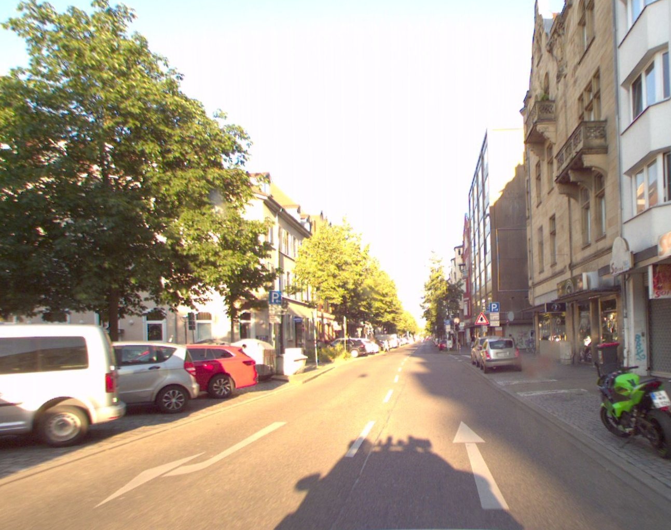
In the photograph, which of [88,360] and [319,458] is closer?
[319,458]

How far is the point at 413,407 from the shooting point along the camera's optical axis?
1107 cm

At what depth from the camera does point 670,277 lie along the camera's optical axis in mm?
12048

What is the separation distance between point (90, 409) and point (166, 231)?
7.11m

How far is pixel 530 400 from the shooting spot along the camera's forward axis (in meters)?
11.3

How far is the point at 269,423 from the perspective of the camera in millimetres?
9544

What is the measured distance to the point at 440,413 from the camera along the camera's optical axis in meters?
9.93

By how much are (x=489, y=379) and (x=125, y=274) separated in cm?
1256

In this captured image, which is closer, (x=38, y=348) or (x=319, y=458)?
(x=319, y=458)

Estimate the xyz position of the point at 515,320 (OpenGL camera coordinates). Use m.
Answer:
(18.29, -5.48, -48.45)

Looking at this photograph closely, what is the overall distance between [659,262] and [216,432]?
40.7 feet

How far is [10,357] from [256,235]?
922cm

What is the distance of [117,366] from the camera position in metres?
8.77

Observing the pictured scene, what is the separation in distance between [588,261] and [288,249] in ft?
111

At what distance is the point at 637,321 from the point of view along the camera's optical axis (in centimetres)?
1516

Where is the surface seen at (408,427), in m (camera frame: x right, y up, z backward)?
(1.32, -2.85, -8.56)

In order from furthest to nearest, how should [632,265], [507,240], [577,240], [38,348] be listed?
[507,240]
[577,240]
[632,265]
[38,348]

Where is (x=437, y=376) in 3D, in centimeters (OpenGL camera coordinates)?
(425, -454, -2000)

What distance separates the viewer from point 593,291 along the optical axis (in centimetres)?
1644

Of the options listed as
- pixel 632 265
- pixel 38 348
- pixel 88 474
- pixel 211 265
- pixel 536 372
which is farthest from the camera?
pixel 536 372

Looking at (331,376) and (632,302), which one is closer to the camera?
(632,302)

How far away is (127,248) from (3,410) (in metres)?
8.20

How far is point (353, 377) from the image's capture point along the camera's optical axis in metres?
20.6
